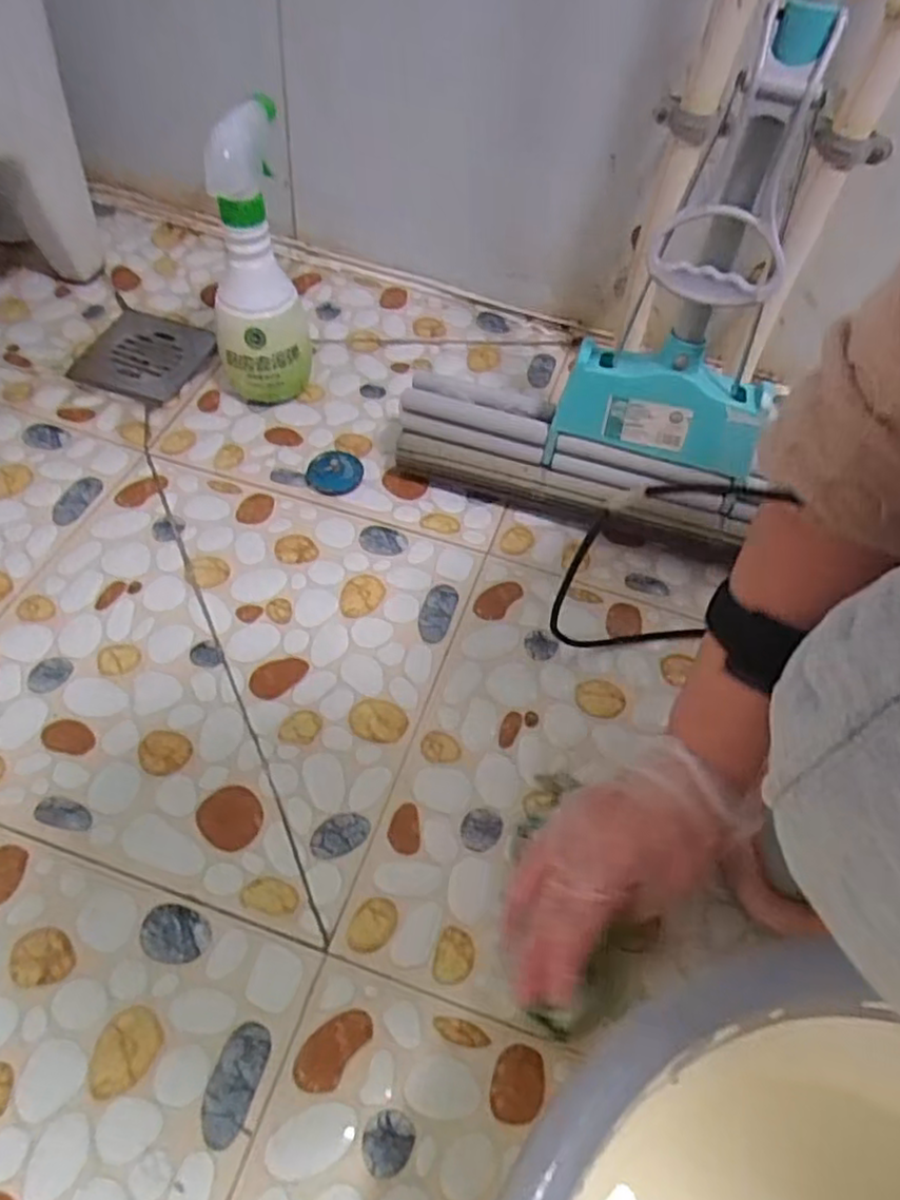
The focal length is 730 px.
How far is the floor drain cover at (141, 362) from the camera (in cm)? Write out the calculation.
Endpoints: (67, 376), (214, 337)
Physical size ≈ 14.1 cm
Size in pixels = √((214 − 67)² + (376 − 337)²) = 152 px
Distance from the camera = focal length × physical size ÷ size in pixels = 730 × 14.1 ÷ 152 = 67.7 cm
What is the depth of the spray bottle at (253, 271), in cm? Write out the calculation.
Endpoints: (234, 106), (277, 405)
Physical size ≈ 23.8 cm
Size in pixels = √((277 − 234)² + (405 − 106)²) = 302 px
Distance from the camera = focal length × physical size ÷ size in pixels = 730 × 23.8 ÷ 302 = 57.5 cm
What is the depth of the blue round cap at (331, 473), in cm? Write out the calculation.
Endpoints: (305, 473), (364, 473)
Physical size ≈ 4.8 cm
Size in pixels = 364 − 305 = 59 px
Distance from the camera = focal length × physical size ÷ size in pixels = 730 × 4.8 ÷ 59 = 59.4 cm
